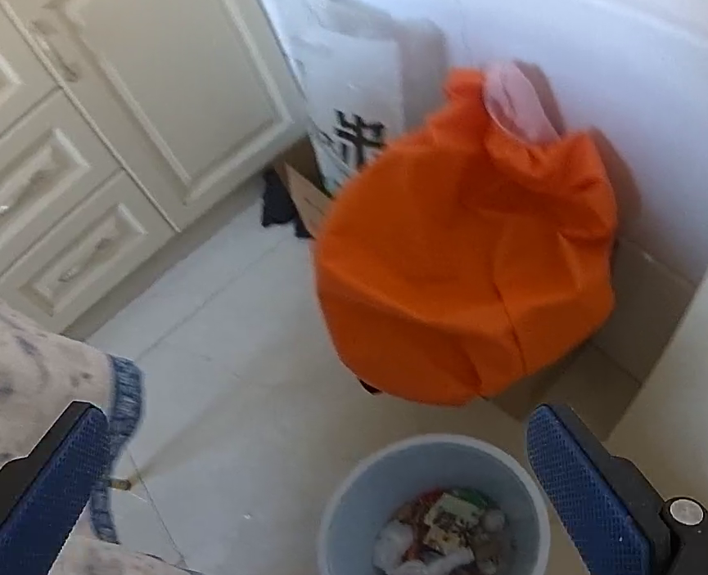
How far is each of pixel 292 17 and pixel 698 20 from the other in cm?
53.7

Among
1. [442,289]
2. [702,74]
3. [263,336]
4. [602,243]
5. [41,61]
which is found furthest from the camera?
[263,336]

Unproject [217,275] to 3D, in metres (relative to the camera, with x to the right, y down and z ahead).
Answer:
(-0.310, -0.027, 1.123)

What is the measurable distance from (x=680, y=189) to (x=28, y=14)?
0.95 metres

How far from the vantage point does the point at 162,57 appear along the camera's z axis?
0.83 m

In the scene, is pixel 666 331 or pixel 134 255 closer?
pixel 666 331

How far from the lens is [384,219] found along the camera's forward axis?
1.789ft

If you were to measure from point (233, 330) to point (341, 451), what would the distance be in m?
0.35

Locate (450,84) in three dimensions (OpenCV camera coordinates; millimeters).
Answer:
(110, -223, 523)

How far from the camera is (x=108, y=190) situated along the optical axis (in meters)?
0.93

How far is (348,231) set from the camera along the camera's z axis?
0.56m

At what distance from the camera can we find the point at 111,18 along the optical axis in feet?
2.37

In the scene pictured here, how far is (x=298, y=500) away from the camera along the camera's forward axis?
0.81m

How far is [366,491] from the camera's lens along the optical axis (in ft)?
1.88

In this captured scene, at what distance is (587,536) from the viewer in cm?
8.1

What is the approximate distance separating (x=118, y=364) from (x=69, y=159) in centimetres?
61.6

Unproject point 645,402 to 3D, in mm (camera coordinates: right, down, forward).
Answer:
(330, 132, 495)

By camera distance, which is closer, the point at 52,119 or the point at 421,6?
the point at 421,6

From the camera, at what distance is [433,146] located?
1.673 feet

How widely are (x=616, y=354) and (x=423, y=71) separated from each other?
0.53 meters

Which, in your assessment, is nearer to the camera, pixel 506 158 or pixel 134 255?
pixel 506 158

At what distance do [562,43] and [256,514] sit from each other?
2.733 feet

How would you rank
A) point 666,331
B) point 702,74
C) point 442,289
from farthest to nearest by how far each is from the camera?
point 666,331, point 442,289, point 702,74
